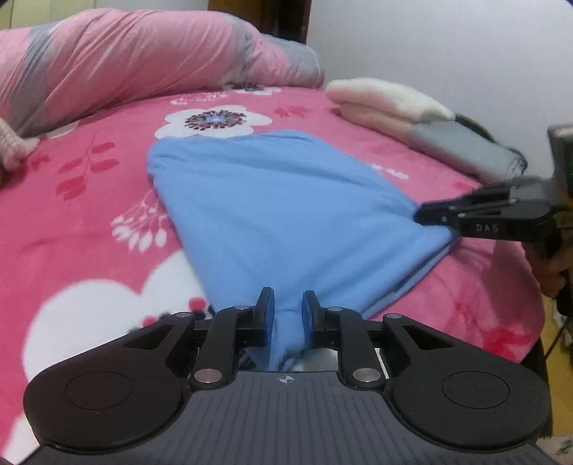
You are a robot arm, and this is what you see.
sensor-to-surface at (x=207, y=363) distance = 64 mm.
measured depth of the folded blue cloth @ (x=287, y=201) = 237 mm.
measured depth of the pink flowered bedspread @ (x=90, y=228) = 204 mm.
camera range to the surface at (x=262, y=252) = 184 mm.
more distant of the surface at (x=326, y=32) / the surface at (x=309, y=287) = The surface at (x=326, y=32).
